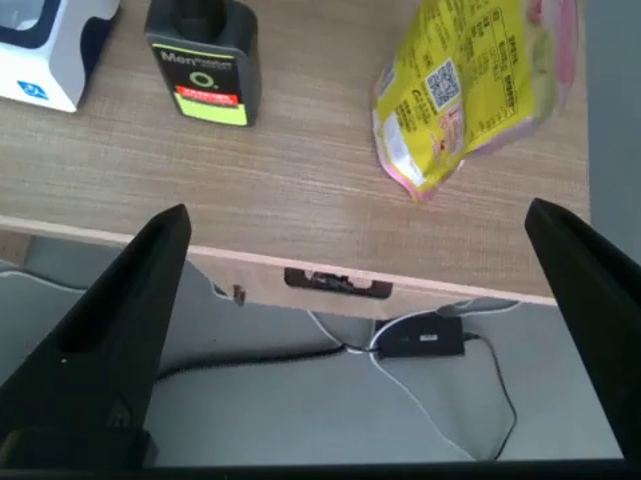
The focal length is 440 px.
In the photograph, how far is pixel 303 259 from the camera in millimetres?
323

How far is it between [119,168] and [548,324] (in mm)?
1074

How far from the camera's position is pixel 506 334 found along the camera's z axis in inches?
41.80

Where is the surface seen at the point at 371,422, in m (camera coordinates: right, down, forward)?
(0.119, 0.428, 1.014)

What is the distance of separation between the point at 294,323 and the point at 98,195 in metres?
0.751

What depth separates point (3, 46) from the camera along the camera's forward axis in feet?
0.914

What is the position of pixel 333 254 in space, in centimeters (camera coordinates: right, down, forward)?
(0.9, 1.0, 32.6)

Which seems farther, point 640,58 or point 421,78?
point 640,58

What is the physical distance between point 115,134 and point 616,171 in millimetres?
1321

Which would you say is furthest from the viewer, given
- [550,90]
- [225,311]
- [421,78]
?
[225,311]

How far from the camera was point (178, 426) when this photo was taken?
3.279 ft

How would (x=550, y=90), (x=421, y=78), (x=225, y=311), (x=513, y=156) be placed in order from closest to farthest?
(x=550, y=90)
(x=421, y=78)
(x=513, y=156)
(x=225, y=311)

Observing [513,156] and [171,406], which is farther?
[171,406]

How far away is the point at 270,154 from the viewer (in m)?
0.336

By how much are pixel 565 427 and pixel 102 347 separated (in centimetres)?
123.0

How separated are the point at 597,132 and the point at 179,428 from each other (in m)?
1.362

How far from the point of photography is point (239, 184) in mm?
330

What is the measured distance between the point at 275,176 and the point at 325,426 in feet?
2.730

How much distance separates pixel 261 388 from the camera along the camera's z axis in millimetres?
1017

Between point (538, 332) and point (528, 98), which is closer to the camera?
point (528, 98)

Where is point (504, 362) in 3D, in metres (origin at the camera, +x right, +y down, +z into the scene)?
(0.446, 0.298, 1.052)

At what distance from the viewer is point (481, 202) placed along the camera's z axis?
343mm

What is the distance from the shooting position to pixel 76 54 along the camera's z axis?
30.9cm
